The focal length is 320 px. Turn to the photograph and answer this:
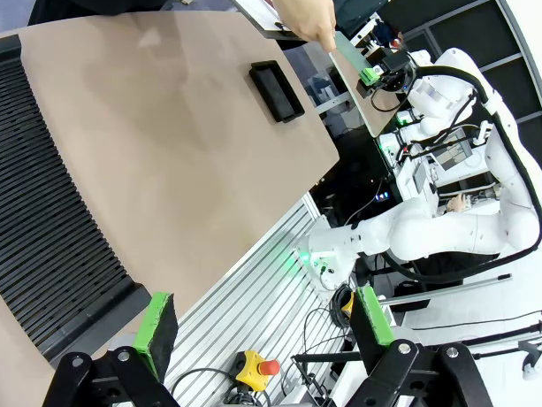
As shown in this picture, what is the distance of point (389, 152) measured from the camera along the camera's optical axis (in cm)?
197.3

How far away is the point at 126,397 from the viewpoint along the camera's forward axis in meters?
0.089

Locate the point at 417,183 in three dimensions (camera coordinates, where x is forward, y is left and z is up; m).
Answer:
(2.291, -1.128, 0.155)

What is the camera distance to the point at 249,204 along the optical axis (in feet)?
2.289

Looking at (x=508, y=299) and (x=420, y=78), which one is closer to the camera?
(x=420, y=78)

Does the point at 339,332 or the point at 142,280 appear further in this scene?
the point at 339,332

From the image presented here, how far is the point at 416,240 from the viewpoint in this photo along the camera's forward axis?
2.558 ft

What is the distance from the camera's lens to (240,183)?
2.277 ft

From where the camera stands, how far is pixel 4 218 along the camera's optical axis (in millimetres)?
312

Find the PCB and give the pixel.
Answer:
(346, 53)

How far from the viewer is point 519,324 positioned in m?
2.381

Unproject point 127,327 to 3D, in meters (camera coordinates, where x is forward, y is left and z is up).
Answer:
(0.420, 0.213, -0.185)

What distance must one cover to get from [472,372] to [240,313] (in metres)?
0.751

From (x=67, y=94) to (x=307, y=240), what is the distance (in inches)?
32.29

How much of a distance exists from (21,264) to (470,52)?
16.439ft

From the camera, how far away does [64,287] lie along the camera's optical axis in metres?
0.351

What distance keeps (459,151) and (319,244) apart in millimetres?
2340

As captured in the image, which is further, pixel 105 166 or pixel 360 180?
pixel 360 180
